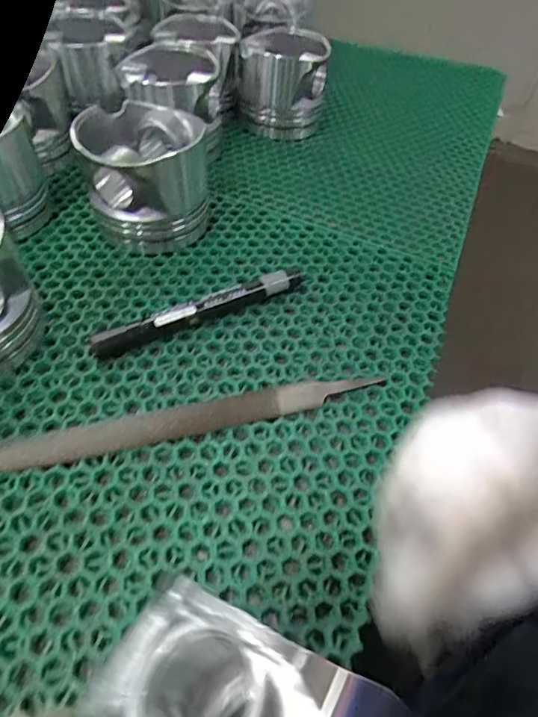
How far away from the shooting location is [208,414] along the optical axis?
10.47 inches

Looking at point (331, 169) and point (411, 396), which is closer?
point (411, 396)

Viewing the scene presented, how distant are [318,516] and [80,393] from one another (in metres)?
0.150

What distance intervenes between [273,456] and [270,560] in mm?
54

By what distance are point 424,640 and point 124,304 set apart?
0.254 meters

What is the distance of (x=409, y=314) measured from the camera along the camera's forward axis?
0.329 m

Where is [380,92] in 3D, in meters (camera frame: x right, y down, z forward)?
(0.128, -0.305, 0.536)

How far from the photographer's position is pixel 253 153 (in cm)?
44.7

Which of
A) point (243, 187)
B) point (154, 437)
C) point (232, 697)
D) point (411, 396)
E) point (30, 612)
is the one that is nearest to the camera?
point (232, 697)

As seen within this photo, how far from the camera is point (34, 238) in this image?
13.77 inches

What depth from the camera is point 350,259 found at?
35.9 centimetres

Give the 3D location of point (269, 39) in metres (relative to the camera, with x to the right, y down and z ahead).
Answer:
(0.000, -0.311, 0.456)

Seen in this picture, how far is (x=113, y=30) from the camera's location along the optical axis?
1.418 feet

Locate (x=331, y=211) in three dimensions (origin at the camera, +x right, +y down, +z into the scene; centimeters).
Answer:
(5.4, -12.8, 40.5)

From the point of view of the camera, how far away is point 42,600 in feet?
0.673

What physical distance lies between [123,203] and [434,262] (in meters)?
0.237

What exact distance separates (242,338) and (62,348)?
0.111 metres

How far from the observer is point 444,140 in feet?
1.666

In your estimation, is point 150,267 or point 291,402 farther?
point 150,267

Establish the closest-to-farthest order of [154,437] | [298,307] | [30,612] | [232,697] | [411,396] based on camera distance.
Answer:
[232,697], [30,612], [154,437], [411,396], [298,307]

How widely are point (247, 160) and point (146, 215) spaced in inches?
6.33

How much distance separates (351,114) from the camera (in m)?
0.523

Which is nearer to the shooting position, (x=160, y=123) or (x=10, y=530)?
(x=10, y=530)
